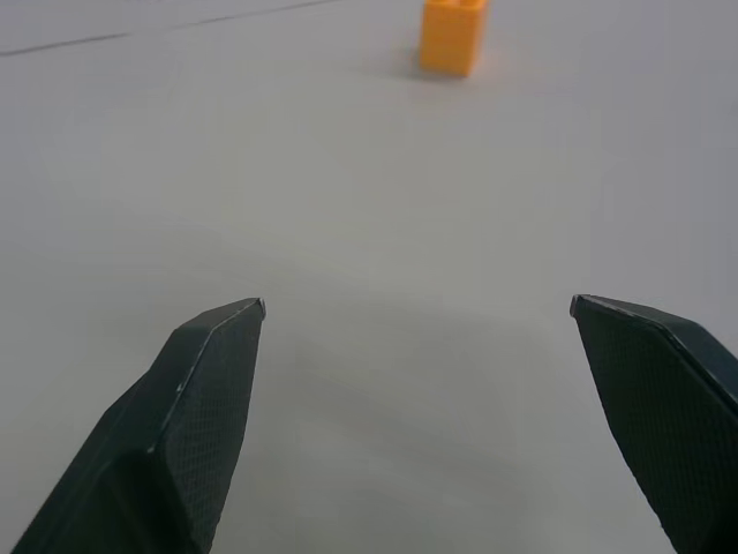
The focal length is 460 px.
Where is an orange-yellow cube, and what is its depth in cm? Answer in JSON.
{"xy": [454, 23], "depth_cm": 22.4}
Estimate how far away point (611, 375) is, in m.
0.084
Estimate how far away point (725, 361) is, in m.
0.065
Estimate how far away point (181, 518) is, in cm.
6.0
